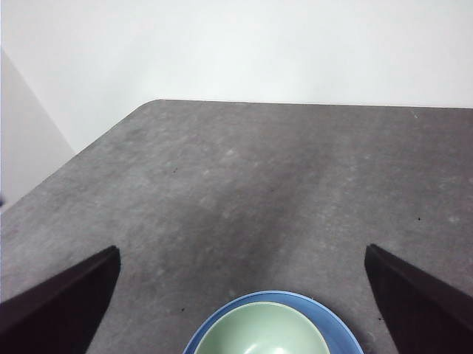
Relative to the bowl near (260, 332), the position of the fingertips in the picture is higher.
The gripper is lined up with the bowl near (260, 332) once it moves 0.020 meters to the right and 0.233 meters down.
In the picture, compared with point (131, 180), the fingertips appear lower.
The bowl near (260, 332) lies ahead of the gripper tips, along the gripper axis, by 0.188 meters.
